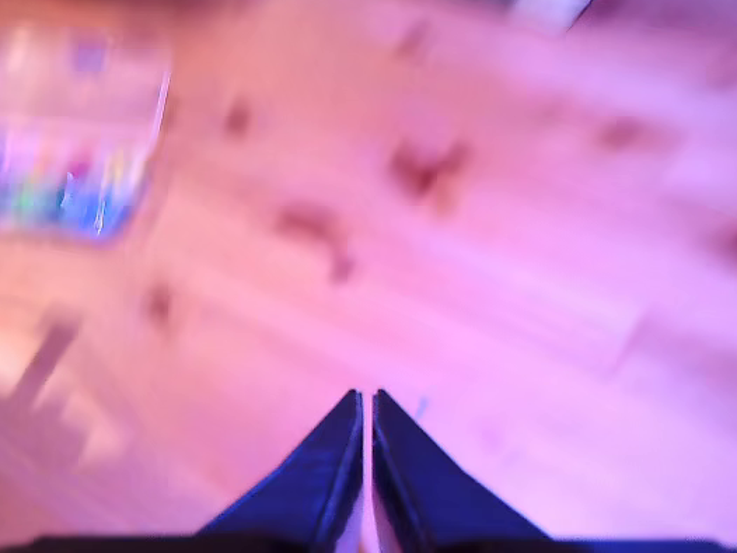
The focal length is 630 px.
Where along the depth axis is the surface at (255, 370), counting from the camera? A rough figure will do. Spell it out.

three hundred nineteen millimetres

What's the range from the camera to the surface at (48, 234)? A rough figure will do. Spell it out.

three hundred seventy-seven millimetres

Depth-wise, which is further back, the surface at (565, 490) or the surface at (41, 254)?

the surface at (41, 254)

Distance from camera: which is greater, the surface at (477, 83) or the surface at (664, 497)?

the surface at (477, 83)

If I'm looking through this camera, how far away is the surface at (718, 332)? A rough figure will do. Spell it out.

three hundred seventeen millimetres

